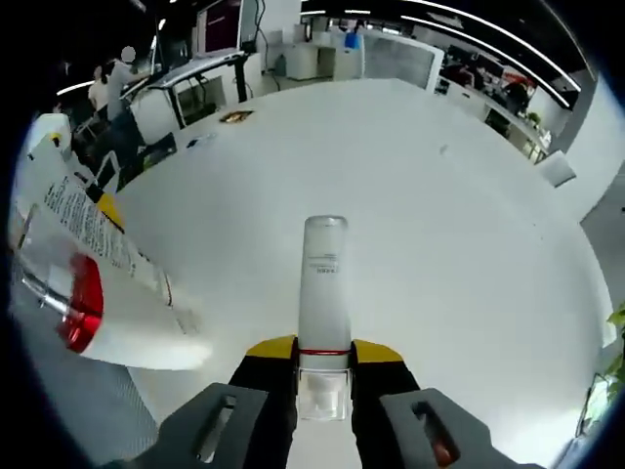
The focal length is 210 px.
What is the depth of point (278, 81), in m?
2.588
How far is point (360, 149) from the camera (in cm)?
29.5
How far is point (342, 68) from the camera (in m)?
2.018
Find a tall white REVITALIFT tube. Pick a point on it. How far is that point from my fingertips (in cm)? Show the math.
Where the fingertips would meet: at (342, 328), depth ≈ 12.8 cm
Tall white REVITALIFT tube: at (324, 336), depth ≈ 9.8 cm
Forward = object depth − fingertip depth = 9.8 − 12.8 = -3.0 cm
Right of the fingertips ≈ -1.2 cm
Down from the fingertips ≈ -0.8 cm
Straight-line distance = √(forward² + right² + down²) = √((-3.0)² + (-1.2)² + (-0.8)²) = 3.3 cm
